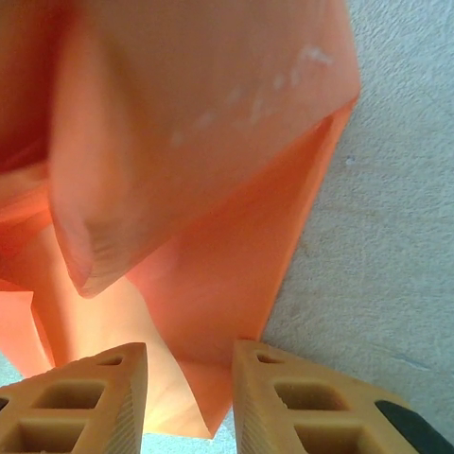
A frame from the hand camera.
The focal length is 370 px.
Could you estimate how far the paper seen at <201, 311> is from the camera? Report lengths in inches. Roughly is fine. Write numbers in words.
Answer: four inches
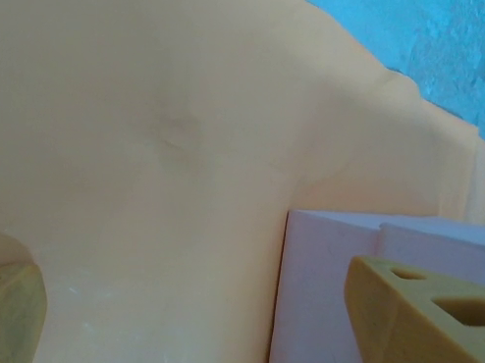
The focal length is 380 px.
Could you estimate how far the gift box seen at <319, 296> is from the camera? Report lengths in inches. Roughly is fine. Write numbers in words.
Answer: five inches
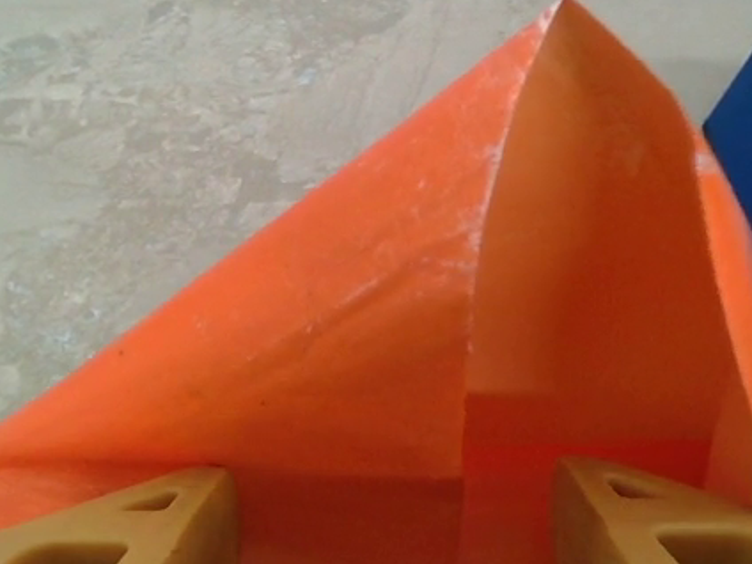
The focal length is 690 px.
Could you estimate how far the paper seen at <357, 334> is from the camera? Report lengths in inches. Roughly is fine. Write numbers in words.
Answer: three inches
